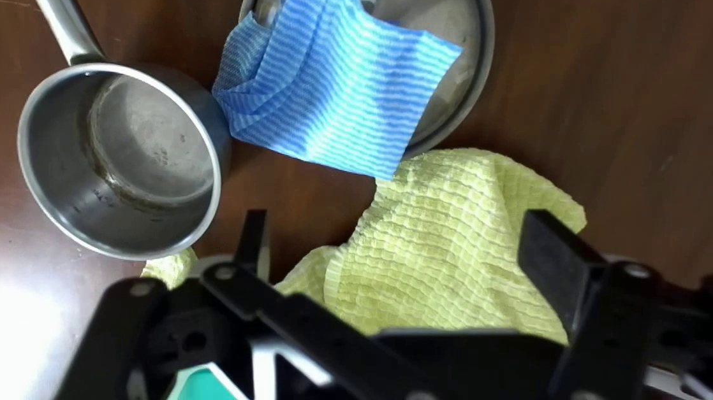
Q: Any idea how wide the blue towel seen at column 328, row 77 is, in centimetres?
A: approximately 15.5 cm
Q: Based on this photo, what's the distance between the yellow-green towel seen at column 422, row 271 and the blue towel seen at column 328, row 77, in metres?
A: approximately 0.174 m
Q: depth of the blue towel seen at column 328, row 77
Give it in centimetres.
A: approximately 33.9 cm
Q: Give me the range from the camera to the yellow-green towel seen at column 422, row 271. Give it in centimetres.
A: approximately 38.1 cm
